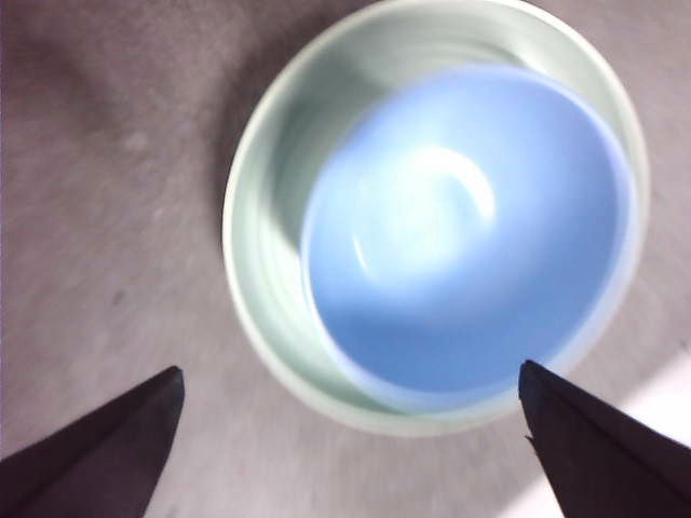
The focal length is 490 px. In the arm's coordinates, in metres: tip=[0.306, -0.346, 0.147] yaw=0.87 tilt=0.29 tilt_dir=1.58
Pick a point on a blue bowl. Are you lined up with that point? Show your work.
Blue bowl: at (463, 227)
Spot straight below the gripper: (317, 306)
Gap right in the picture ≈ 0.078 m
Gap up in the picture ≈ 0.024 m
Picture right, in the arm's axes = (cos(yaw), sin(yaw)) = (cos(0.87), sin(0.87)) = (0.645, 0.764)
Picture up, in the arm's axes = (-sin(yaw), cos(yaw)) = (-0.764, 0.645)
Move = gap right * picture right + gap up * picture up = 0.078 * (0.645, 0.764) + 0.024 * (-0.764, 0.645) = (0.032, 0.075) m
New position = tip + move = (0.306, -0.346) + (0.032, 0.075) = (0.338, -0.271) m
Length of the move = sqrt(0.032^2 + 0.075^2) = 0.082 m
Lined up (within 0.02 m)? 0.082 >= 0.02, so no
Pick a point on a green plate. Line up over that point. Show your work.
Green plate: at (271, 237)
Spot straight below the gripper: (317, 306)
Gap right in the picture ≈ -0.015 m
Gap up in the picture ≈ 0.024 m
Picture right, in the arm's axes = (cos(yaw), sin(yaw)) = (cos(0.87), sin(0.87)) = (0.645, 0.764)
Picture up, in the arm's axes = (-sin(yaw), cos(yaw)) = (-0.764, 0.645)
Move = gap right * picture right + gap up * picture up = -0.015 * (0.645, 0.764) + 0.024 * (-0.764, 0.645) = (-0.028, 0.004) m
New position = tip + move = (0.306, -0.346) + (-0.028, 0.004) = (0.278, -0.342) m
Length of the move = sqrt((-0.028)^2 + 0.004^2) = 0.028 m
Already lined up (within 0.02 m)? 0.028 >= 0.02, so no
